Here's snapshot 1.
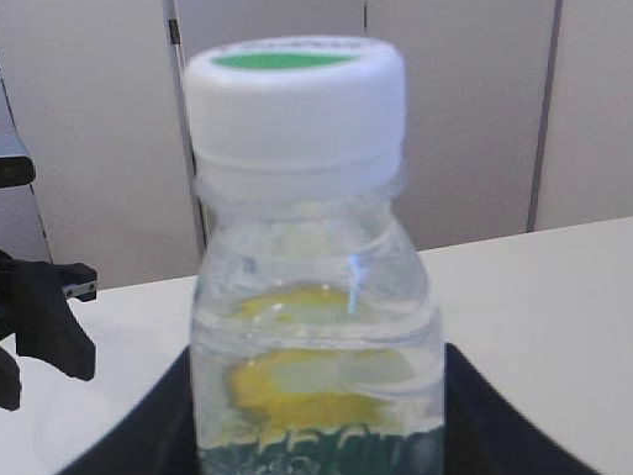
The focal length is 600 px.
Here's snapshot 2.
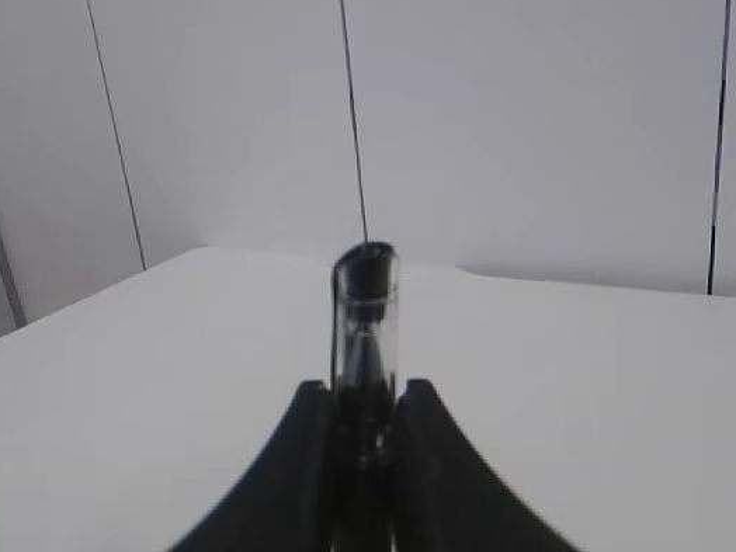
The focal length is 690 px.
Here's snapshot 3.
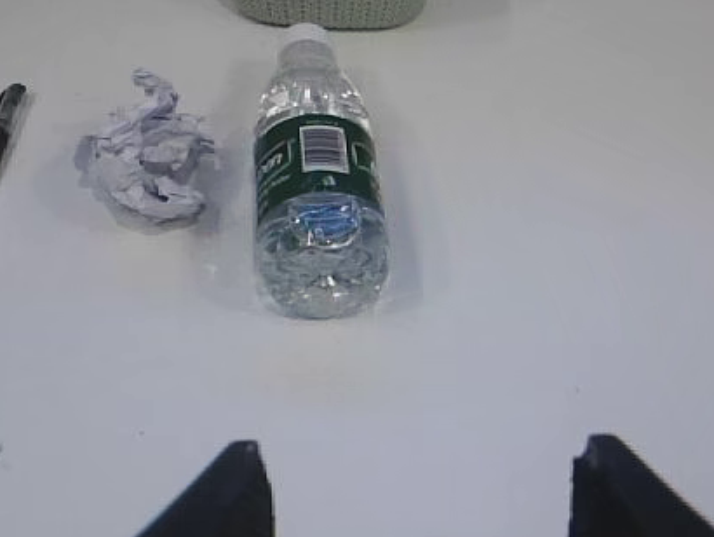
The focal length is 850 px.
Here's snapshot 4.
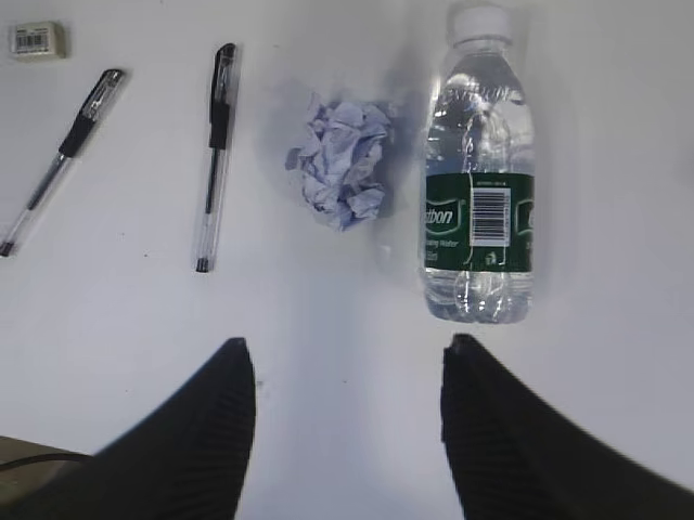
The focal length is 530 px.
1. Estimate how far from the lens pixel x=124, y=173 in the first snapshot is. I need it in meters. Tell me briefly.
The depth is 1.3 meters.
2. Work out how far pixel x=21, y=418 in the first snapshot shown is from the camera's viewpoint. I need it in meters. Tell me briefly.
Somewhere near 0.6 meters.
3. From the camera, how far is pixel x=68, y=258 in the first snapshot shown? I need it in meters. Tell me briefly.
Roughly 1.3 meters from the viewpoint.
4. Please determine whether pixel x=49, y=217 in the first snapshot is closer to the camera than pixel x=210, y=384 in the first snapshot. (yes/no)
No.
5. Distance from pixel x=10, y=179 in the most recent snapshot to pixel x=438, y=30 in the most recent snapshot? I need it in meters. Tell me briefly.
Looks like 0.3 meters.
